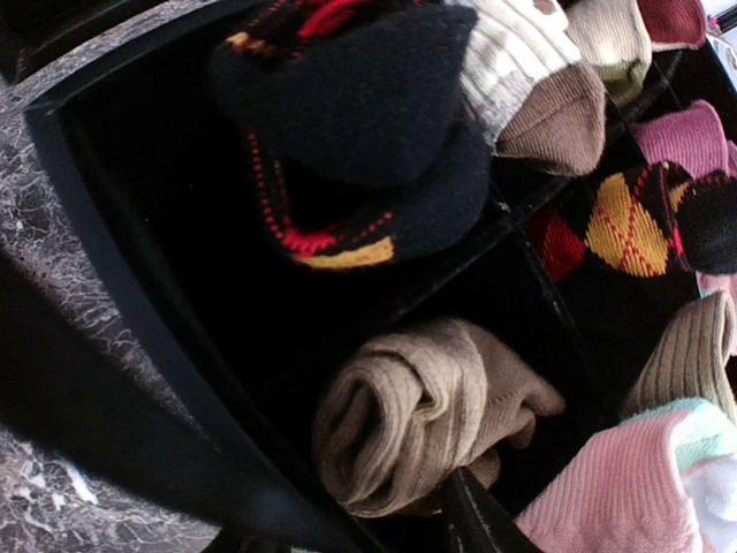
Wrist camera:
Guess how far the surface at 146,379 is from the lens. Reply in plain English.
From the lens, the surface at 146,379 is about 12.1cm away.
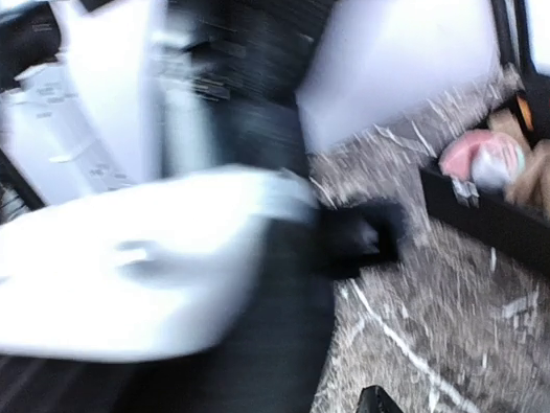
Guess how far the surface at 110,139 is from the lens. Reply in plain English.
From the lens, the surface at 110,139 is about 60.3cm away.
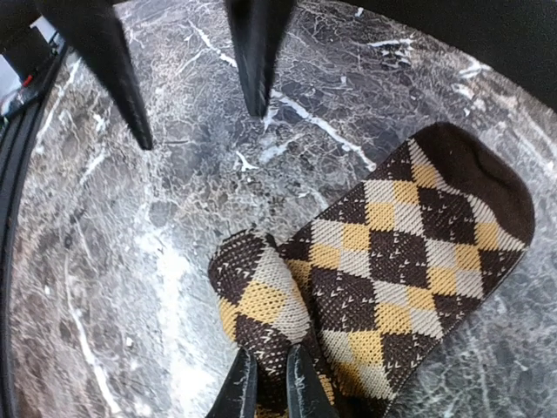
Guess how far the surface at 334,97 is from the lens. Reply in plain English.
From the lens, the surface at 334,97 is about 16.9cm away.
